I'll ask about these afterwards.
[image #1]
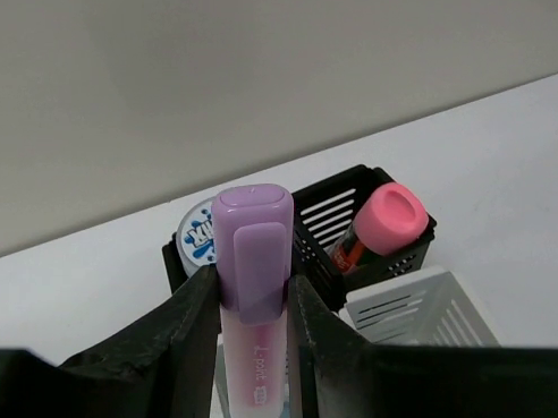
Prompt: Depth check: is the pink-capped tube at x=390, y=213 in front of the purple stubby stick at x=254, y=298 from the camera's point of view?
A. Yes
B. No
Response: B. No

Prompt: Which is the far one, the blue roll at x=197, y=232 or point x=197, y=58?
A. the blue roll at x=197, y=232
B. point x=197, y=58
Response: B. point x=197, y=58

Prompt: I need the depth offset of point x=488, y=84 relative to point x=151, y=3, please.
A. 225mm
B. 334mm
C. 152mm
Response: A. 225mm

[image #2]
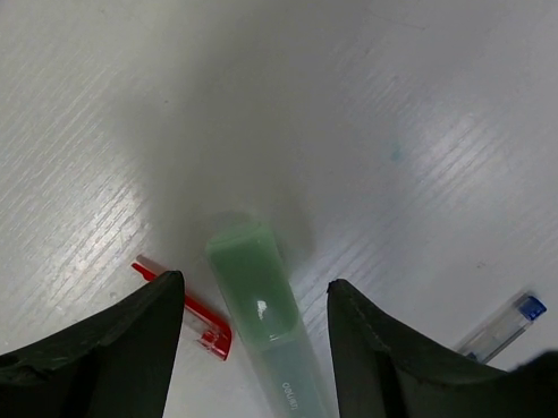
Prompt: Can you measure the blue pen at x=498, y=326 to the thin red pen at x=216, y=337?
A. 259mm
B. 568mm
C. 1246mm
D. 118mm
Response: D. 118mm

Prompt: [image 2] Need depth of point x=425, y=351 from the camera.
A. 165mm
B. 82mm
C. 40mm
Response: B. 82mm

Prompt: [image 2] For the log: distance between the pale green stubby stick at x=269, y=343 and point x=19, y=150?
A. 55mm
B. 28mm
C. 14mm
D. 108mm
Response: D. 108mm

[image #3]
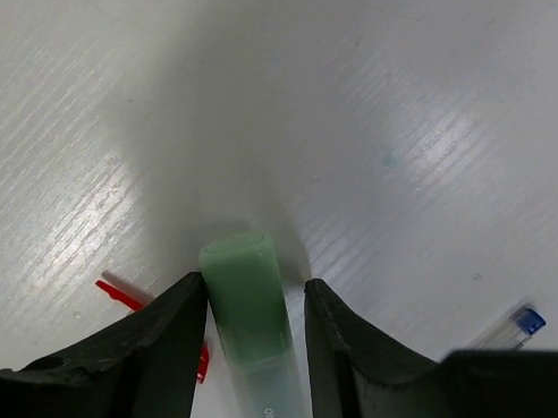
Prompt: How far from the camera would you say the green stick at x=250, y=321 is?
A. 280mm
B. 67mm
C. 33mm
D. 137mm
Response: D. 137mm

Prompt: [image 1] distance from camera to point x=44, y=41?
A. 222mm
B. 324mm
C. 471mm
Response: B. 324mm

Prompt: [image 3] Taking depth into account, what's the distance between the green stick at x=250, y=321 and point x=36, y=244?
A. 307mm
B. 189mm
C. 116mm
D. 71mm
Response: D. 71mm

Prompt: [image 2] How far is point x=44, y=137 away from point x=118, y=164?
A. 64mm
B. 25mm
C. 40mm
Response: B. 25mm

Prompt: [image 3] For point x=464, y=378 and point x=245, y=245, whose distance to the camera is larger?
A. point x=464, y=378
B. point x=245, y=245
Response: B. point x=245, y=245

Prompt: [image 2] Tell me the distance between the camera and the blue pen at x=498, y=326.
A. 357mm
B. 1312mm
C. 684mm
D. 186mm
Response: D. 186mm

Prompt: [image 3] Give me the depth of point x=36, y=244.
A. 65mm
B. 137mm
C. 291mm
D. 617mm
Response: B. 137mm

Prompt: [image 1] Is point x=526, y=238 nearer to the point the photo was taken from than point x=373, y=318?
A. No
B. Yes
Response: A. No

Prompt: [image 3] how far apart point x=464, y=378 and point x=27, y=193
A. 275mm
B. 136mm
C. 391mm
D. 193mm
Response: B. 136mm

